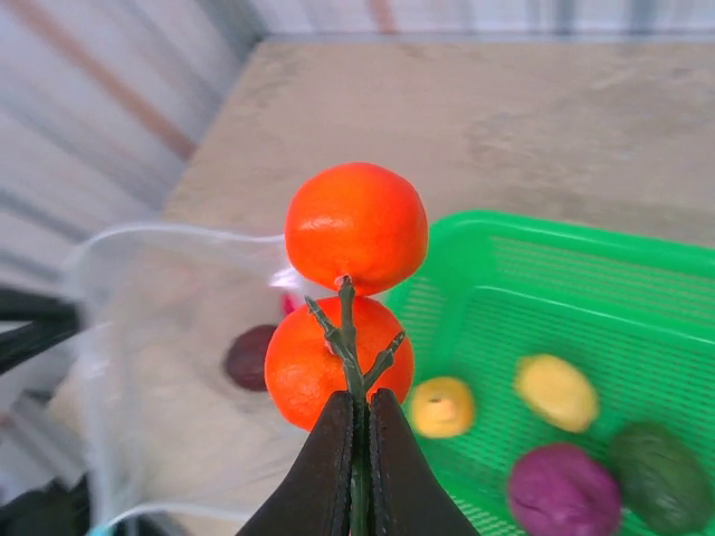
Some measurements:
(1) Determine whether the spot at <661, 212> is located at a distance greater than 21 cm from the camera. True or false?
Solution: True
(2) depth from camera for the spot at <644, 450>
[centimetres]
Solution: Approximately 31.2 cm.
(3) depth of the spot at <259, 66>
[centimetres]
Solution: I'd say 77.8 cm.
(4) Depth of the spot at <533, 517> from the viewer? [centimetres]
Solution: The camera is 31.4 cm from the spot at <533, 517>.
(5) Relative to the camera, is the spot at <683, 192> nearer than the spot at <198, 78>? True or false?
Solution: True
(6) Looking at this photo, what's the depth of the spot at <582, 191>? [centimetres]
Solution: Roughly 46.1 cm.
(7) How far off is the spot at <661, 212> from the spot at <644, 450>? [centimetres]
Solution: 23.2 cm or so.
